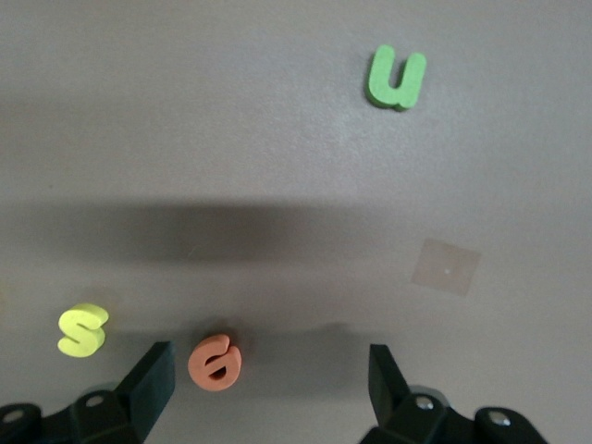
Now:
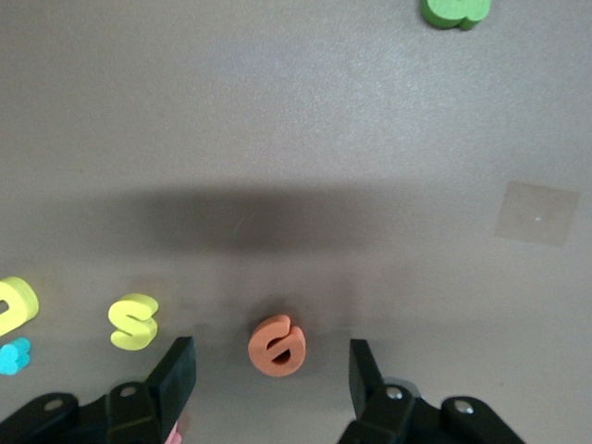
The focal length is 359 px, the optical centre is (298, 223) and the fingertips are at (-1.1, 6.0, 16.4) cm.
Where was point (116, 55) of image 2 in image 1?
[98, 89]
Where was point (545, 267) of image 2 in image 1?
[451, 313]
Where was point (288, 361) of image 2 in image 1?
[223, 377]
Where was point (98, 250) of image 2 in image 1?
[57, 260]
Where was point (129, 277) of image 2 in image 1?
[84, 287]
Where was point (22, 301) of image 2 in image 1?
out of view
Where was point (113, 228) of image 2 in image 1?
[74, 240]
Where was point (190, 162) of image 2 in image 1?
[154, 190]
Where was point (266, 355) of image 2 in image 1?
[203, 370]
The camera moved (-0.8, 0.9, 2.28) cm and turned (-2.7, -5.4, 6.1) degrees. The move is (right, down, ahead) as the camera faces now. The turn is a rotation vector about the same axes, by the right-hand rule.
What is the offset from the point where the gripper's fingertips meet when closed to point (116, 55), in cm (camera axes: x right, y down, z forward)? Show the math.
Match in image 1: (98, 89)
Lens distortion: small
Without the rotation = (98, 89) rotated by (2.7, 5.4, -6.1) degrees = (124, 96)
Disparity in y = 96 - 55 = 41 px
Pixels from centre = 96 - 223 = -127 px
Depth = (focal length * move down - pixels from centre * move ahead) / disparity = (359 * 0.9 - (-127) * 2.28) / 41 = (323.1 - (-289.56)) / 41 = 612.66 / 41 = 14.9 cm
Right of the camera = (x - centre x) * depth / focal length = (116 - 298) * 14.9 / 359 = -7.6 cm
Down from the camera = (y - centre y) * depth / focal length = (55 - 223) * 14.9 / 359 = -7.0 cm
Offset = (right, down, depth) - fingertips = (-7.6, -7.0, 14.9) - (-1.1, 6.0, 16.4) = (-6.5, -13.0, -1.5) cm
Would closing now pinch that exact spot? no
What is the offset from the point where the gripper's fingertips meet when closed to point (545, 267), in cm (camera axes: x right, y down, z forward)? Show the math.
Match in image 1: (451, 313)
Lens distortion: small
Without the rotation = (451, 313) rotated by (2.7, 5.4, -6.1) degrees = (499, 280)
Disparity in x = 499 - 545 = -46 px
Pixels from centre = 499 - 298 = 201 px
Depth = (focal length * move right - pixels from centre * move ahead) / disparity = (359 * (-0.8) - 201 * 2.28) / (-46) = (-287.2 - 458.28) / (-46) = -745.48 / (-46) = 16.2 cm
Right of the camera ~ 11.3 cm
Down from the camera ~ 2.0 cm
Offset = (right, down, depth) - fingertips = (11.3, 2.0, 16.2) - (-1.1, 6.0, 16.4) = (12.4, -4.0, -0.2) cm
Would closing now pinch that exact spot? no
